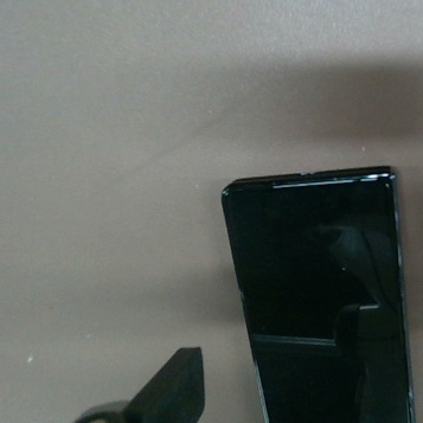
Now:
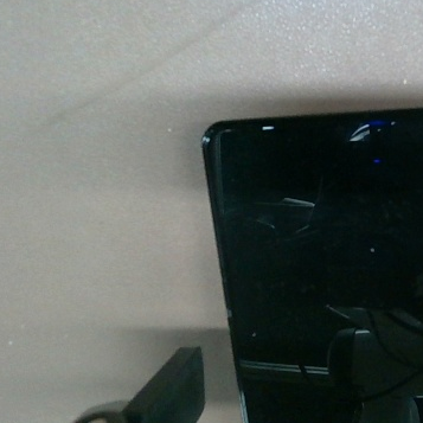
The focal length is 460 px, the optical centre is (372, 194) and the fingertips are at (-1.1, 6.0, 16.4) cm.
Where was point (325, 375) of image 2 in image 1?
[332, 346]
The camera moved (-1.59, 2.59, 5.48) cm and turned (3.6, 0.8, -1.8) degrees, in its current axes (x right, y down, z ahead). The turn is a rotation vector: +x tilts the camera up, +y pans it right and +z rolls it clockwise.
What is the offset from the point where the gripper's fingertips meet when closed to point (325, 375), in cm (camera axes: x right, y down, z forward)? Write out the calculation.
In image 1: (332, 346)
Lens distortion: small
With the camera's turn undone = (332, 346) rotated by (-3.6, -0.8, 1.8) degrees = (319, 378)
Disparity in x = 319 − 325 = -6 px, too small to triangulate
Depth by eye ≈ 14.4 cm
Right of the camera = (x − centre x) × depth / focal length = (325 − 372) × 14.4 / 460 = -1.5 cm
Down from the camera = (y − centre y) × depth / focal length = (375 − 194) × 14.4 / 460 = 5.7 cm
From the fingertips = (right, down, depth) − fingertips = (-1.5, 5.7, 14.4) − (-1.1, 6.0, 16.4) = (-0.4, -0.3, -2.0) cm
If I closed now, would that point be between the fingertips? yes
